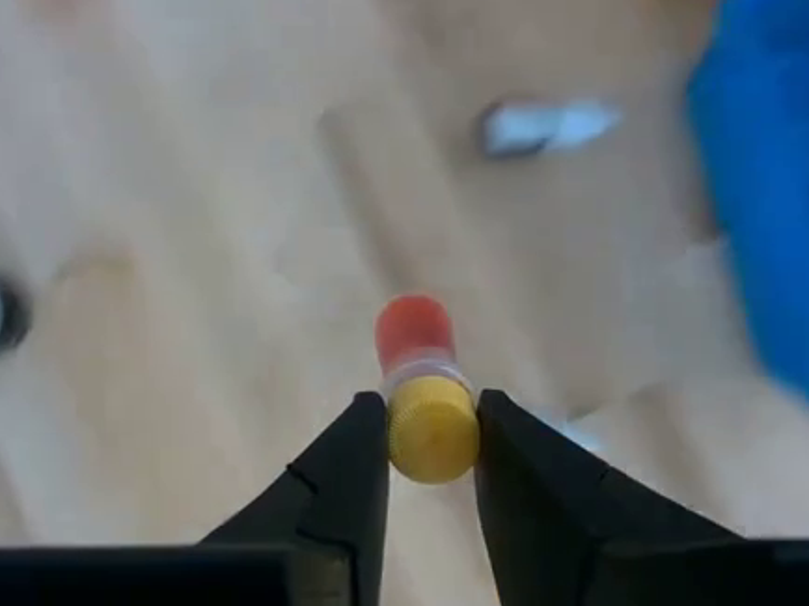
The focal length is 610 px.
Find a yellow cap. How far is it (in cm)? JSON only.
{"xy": [431, 407], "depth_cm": 9.7}
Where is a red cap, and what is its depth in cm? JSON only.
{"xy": [414, 327], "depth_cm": 15.0}
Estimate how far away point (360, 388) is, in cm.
24.7
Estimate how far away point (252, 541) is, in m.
0.059
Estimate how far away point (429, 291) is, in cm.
24.4
